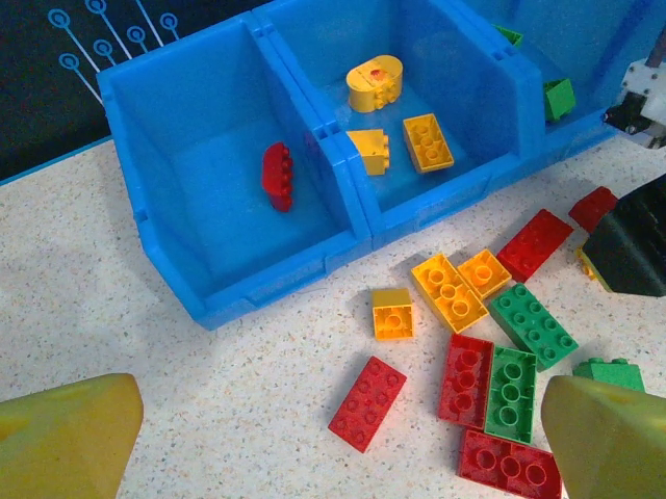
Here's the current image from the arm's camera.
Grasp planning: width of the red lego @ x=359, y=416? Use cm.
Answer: 3.0 cm
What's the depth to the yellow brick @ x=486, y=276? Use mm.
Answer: 337 mm
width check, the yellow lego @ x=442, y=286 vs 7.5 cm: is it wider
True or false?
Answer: False
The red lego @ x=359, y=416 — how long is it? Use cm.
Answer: 6.2 cm
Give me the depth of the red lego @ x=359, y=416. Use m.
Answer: 0.299 m
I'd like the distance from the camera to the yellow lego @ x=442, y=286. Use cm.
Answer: 33.0 cm
